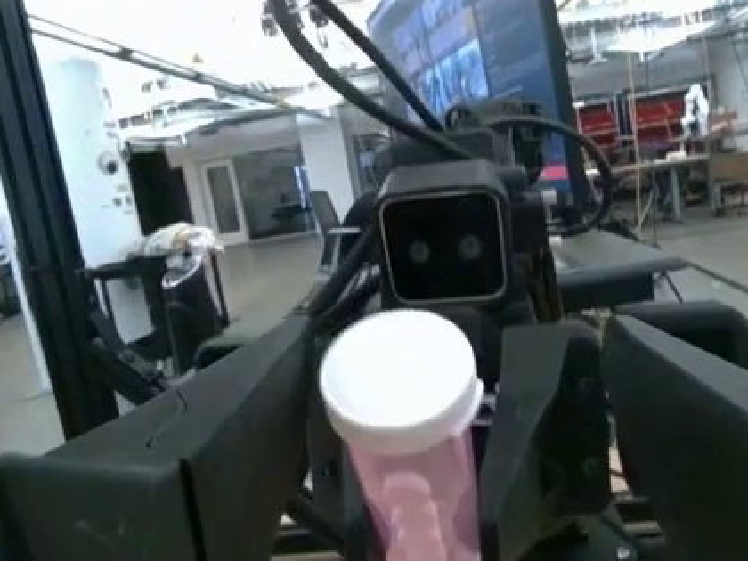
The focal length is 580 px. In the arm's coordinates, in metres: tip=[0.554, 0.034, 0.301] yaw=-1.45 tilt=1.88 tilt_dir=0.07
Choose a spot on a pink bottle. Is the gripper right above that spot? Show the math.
Pink bottle: pixel (403, 389)
Spot straight below the gripper: (490, 510)
Gap right in the picture ≈ -0.011 m
Gap up in the picture ≈ -0.019 m, after correcting for the viewing angle (in raw pixels, the point is above the landing spot)
Picture right, in the arm's axes = (cos(yaw), sin(yaw)) = (cos(-1.45), sin(-1.45)) = (0.121, -0.993)
Picture up, in the arm's axes = (-sin(yaw), cos(yaw)) = (0.993, 0.121)
Move = gap right × picture right + gap up × picture up = -0.011 × (0.121, -0.993) + (-0.019) × (0.993, 0.121) = (-0.020, 0.009) m
Target = tip + move = (0.554, 0.034) + (-0.020, 0.009) = (0.534, 0.043) m
Distance to move = √((-0.020)² + 0.009²) = 0.022 m
Lined up (within 0.02 m)? 0.022 ≥ 0.02, so no
